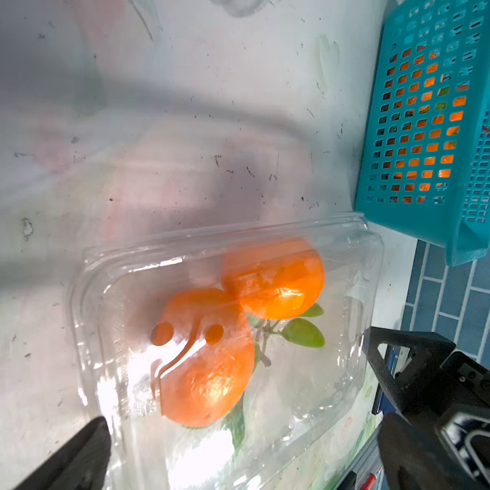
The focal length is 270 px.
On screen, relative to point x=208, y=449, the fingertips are higher.
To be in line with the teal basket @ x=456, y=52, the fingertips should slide 174 millimeters right.
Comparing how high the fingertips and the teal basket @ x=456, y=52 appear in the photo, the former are lower.
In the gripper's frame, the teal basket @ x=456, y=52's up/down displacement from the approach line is 130 millimeters up.
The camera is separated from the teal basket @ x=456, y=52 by 225 millimeters.
